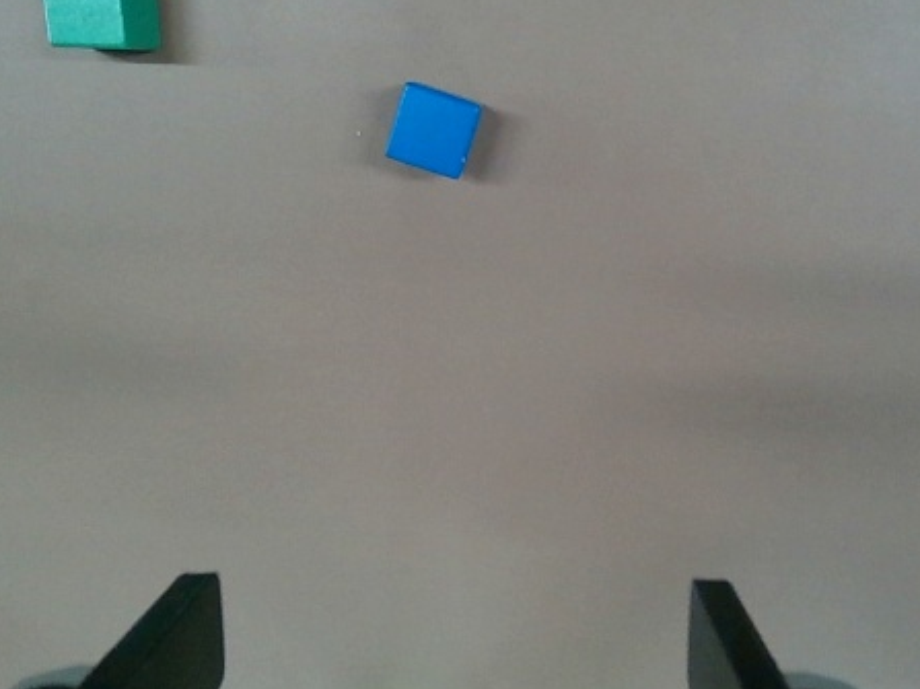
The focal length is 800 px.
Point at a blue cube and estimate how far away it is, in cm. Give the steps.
Pixel: (433, 138)
Opposite edges: (395, 118), (471, 143)
Size in pixels = sqrt((471 - 395)^2 + (143 - 118)^2) = 80 px
Actual size ≈ 5.1 cm
Distance = focal length * actual size / size in pixels = 800 * 5.1 / 80 = 51.0 cm
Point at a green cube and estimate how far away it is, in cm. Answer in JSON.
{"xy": [103, 5], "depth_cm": 48.2}
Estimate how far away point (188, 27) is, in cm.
53.4
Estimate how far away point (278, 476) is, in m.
0.624
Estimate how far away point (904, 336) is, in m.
0.583
